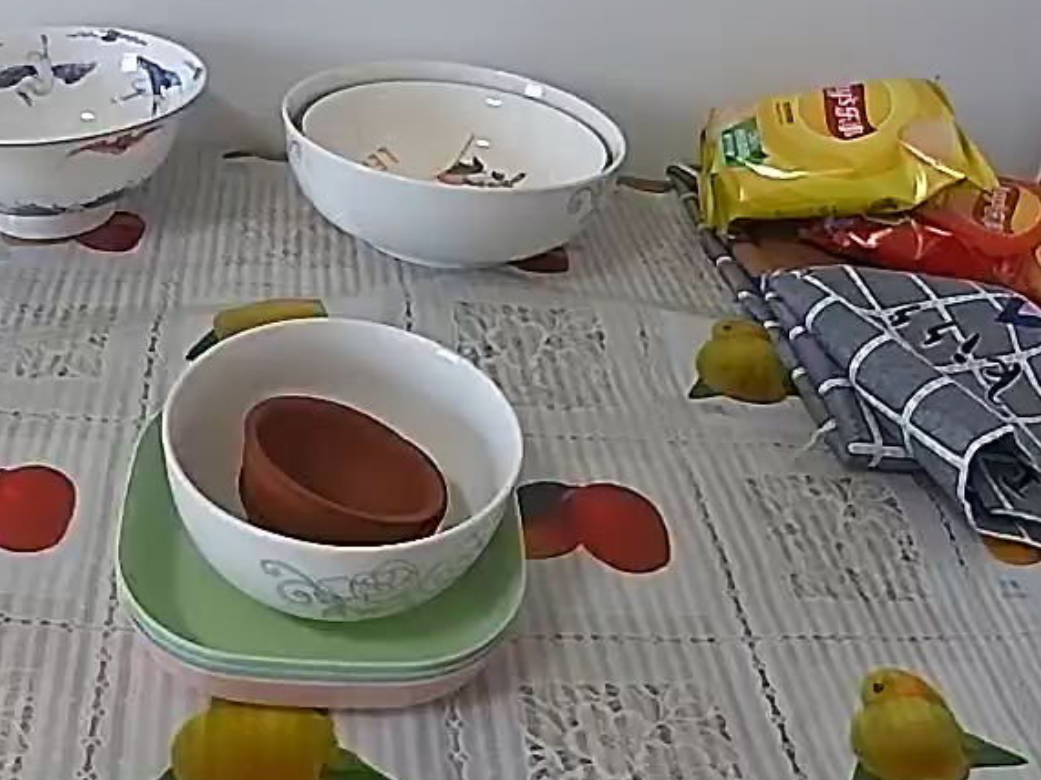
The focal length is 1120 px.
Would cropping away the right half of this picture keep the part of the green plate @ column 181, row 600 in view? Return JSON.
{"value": "yes"}
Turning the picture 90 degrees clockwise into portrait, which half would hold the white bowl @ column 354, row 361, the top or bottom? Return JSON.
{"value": "top"}
